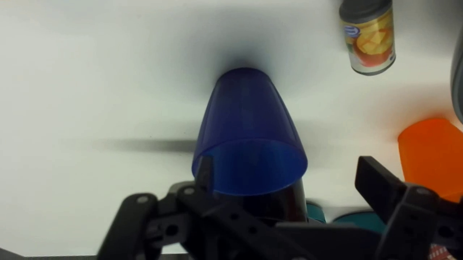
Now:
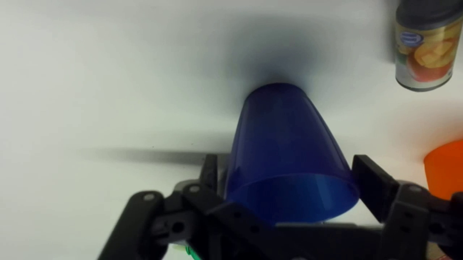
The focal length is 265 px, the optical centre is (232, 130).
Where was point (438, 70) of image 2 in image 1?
[381, 56]
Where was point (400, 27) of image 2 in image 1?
[342, 22]
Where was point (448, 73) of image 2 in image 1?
[389, 58]
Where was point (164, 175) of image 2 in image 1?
[163, 164]
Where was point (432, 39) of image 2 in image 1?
[368, 30]
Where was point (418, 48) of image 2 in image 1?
[358, 38]
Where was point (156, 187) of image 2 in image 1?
[157, 175]
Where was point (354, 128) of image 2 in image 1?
[327, 112]
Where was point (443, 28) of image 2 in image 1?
[375, 20]
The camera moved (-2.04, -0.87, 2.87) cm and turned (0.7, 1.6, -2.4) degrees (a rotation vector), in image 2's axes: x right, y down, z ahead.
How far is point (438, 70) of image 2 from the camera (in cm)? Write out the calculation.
Match in image 1: (381, 56)
Lens distortion: small
With the camera's turn undone = (381, 56) rotated by (-0.7, -1.6, 2.4) degrees = (374, 67)
Disparity in x = 374 - 438 = -64 px
Pixels from centre = 374 - 232 = 142 px
Depth = (focal length * move right - pixels from centre * move ahead) / disparity = (265 * (-2.04) - 142 * 2.87) / (-64) = (-540.6 - 407.54) / (-64) = -948.14 / (-64) = 14.8 cm
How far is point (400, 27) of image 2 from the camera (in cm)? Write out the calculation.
Match in image 1: (342, 22)
Lens distortion: small
With the camera's turn undone = (342, 22) rotated by (-0.7, -1.6, 2.4) degrees = (337, 31)
Disparity in x = 337 - 400 = -63 px
Pixels from centre = 337 - 232 = 105 px
Depth = (focal length * move right - pixels from centre * move ahead) / disparity = (265 * (-2.04) - 105 * 2.87) / (-63) = (-540.6 - 301.35) / (-63) = -841.95 / (-63) = 13.4 cm
